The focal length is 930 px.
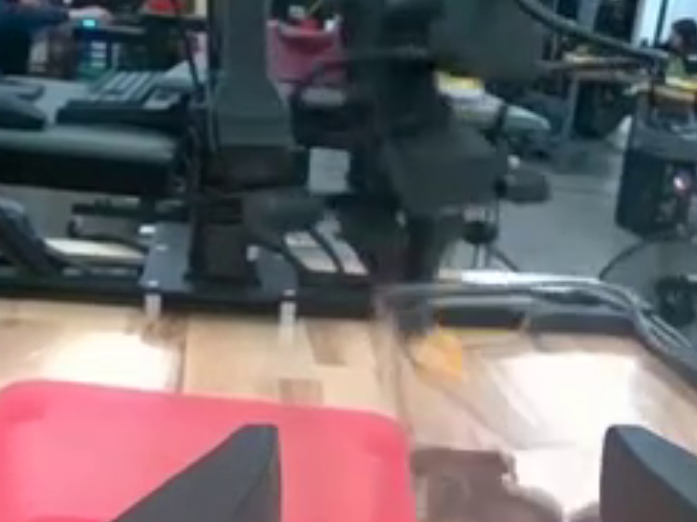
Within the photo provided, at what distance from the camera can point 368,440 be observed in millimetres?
441

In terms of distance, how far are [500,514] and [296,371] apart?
8.29 inches

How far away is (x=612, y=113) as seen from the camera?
5211mm

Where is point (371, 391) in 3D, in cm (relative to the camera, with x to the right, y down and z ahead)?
(1.6, 9.0, 63.5)

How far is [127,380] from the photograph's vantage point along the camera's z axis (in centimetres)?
60.9

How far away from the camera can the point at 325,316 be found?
0.774 metres

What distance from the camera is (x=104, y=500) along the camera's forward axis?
451mm

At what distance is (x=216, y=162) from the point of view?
0.716m

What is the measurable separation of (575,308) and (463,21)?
0.426 m

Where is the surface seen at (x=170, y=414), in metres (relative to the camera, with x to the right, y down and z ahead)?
(-0.085, 0.074, 0.443)

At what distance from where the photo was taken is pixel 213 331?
712mm

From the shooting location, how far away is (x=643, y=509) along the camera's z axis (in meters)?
0.091

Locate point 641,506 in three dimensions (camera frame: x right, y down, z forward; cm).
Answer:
(3.0, 2.5, 9.2)

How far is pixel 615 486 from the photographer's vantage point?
0.099 m

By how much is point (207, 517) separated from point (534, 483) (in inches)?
18.98
